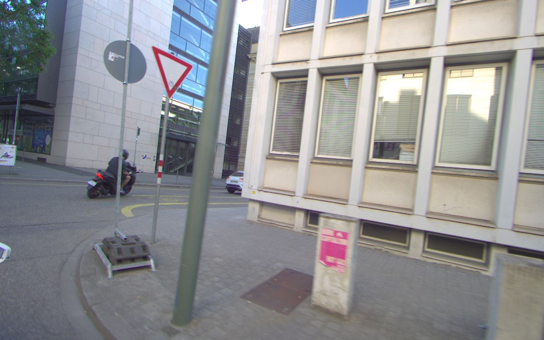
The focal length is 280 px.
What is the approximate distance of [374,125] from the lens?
244 inches

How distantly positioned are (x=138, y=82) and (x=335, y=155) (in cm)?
434

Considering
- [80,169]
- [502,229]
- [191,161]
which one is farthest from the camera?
[191,161]

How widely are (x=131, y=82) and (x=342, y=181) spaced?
464 cm

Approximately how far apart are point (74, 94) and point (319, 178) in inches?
797

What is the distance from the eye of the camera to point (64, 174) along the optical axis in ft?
49.7

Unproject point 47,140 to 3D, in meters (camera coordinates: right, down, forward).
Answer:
(-16.88, -2.64, 20.89)

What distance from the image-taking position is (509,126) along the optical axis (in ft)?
16.1

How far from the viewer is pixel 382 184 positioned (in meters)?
6.07

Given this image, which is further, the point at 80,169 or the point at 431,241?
the point at 80,169

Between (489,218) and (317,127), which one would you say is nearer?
(489,218)

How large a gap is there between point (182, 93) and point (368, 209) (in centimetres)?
430

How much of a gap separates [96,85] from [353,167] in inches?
839

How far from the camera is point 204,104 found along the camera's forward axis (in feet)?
8.39

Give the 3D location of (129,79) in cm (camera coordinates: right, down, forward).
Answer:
(-220, -144, 428)

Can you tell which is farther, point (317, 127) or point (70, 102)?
point (70, 102)

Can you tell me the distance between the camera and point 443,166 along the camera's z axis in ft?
18.2

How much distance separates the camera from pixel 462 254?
17.6 feet

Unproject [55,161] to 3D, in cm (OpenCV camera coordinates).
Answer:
(-1555, -113, 2000)

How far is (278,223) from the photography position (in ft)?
23.4

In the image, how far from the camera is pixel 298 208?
22.6ft

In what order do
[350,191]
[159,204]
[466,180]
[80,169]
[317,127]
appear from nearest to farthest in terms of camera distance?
1. [466,180]
2. [350,191]
3. [317,127]
4. [159,204]
5. [80,169]

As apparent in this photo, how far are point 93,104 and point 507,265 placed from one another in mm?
24033
